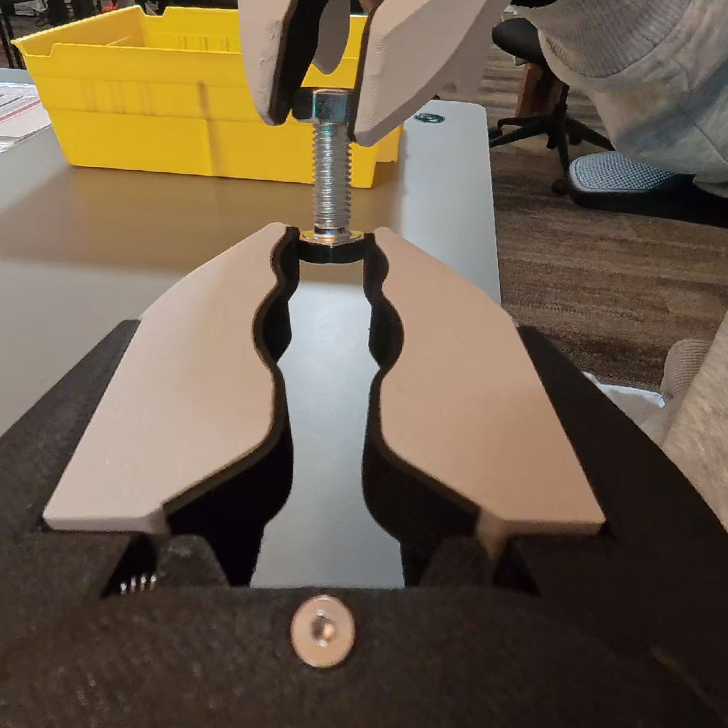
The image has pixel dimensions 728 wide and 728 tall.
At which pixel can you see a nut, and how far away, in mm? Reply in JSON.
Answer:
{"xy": [327, 237], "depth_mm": 126}

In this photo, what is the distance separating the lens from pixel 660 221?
1970 mm

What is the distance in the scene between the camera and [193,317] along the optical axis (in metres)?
0.094

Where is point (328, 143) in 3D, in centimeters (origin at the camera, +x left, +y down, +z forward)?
(0.8, -5.3, 11.8)

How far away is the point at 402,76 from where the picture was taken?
10.3 centimetres

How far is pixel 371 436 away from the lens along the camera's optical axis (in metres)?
0.077

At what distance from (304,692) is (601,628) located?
0.030 m

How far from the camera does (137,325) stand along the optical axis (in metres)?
0.092

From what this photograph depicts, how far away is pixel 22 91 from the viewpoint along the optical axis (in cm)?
58.5

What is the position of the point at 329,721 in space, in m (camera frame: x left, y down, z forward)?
(0.003, 0.029, 0.051)

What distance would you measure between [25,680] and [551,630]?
48 mm

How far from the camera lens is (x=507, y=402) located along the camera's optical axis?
0.082 meters

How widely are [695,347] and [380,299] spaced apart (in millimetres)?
336

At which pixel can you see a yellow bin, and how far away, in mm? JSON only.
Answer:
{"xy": [178, 113], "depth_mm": 378}

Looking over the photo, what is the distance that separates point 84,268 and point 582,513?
33.0cm

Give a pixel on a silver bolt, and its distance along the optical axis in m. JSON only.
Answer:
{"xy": [330, 176], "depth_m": 0.121}

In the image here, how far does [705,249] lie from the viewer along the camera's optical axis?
6.016 feet
